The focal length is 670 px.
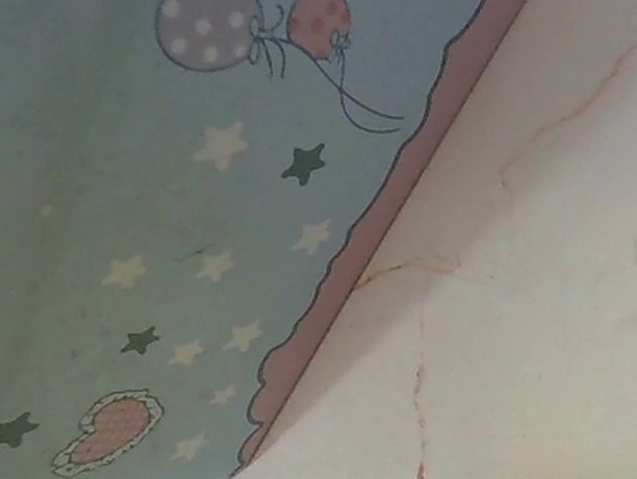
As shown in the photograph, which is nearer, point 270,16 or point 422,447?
point 270,16

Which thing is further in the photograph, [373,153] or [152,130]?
[373,153]

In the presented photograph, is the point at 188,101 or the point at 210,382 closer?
the point at 188,101

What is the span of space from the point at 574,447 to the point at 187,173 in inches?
2.50

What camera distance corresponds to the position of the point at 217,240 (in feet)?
0.30

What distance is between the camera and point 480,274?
10.2cm

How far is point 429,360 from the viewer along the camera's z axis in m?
0.11

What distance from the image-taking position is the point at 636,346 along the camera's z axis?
0.09 metres

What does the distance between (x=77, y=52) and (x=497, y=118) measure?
0.203ft

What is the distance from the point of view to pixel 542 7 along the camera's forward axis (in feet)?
0.33

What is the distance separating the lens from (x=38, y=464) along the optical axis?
9.4 centimetres

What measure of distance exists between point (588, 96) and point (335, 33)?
1.48 inches

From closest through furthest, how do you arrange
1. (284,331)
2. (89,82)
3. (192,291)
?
(89,82) < (192,291) < (284,331)

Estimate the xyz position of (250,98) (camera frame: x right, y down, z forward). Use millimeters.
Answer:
(-7, -16, 79)

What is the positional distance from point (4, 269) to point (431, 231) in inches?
2.49

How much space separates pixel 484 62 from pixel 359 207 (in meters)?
0.03

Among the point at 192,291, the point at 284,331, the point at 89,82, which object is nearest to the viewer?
the point at 89,82

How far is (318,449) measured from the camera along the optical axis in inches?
4.88

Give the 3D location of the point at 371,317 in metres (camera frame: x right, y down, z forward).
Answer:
(0.009, 0.014, 0.117)

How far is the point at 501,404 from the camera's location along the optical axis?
3.86 inches

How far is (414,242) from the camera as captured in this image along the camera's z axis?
0.11m

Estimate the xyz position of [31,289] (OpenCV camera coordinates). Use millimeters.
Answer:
(-31, 6, 76)
